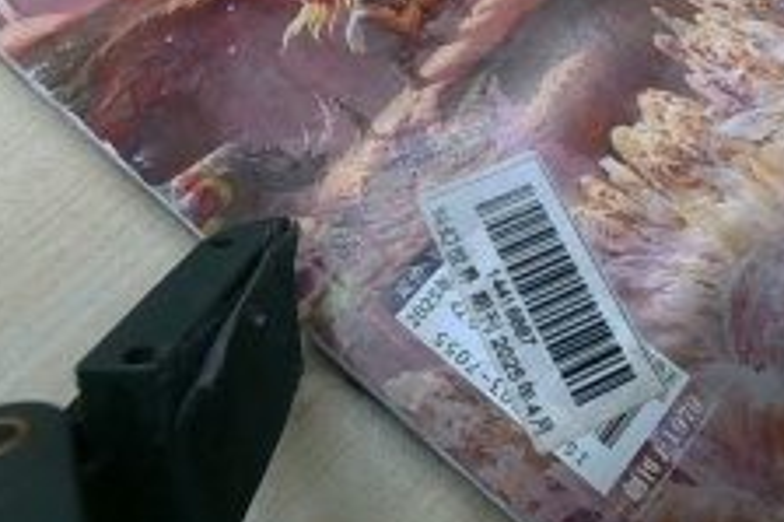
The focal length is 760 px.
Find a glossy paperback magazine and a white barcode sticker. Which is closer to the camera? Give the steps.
Glossy paperback magazine: pixel (533, 29), depth: about 13.1 cm
White barcode sticker: pixel (547, 317), depth: about 11.0 cm
Comparison: 11.0 < 13.1
Closer: white barcode sticker
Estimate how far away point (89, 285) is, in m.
0.111
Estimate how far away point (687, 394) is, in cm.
10.6
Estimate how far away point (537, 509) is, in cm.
10.0
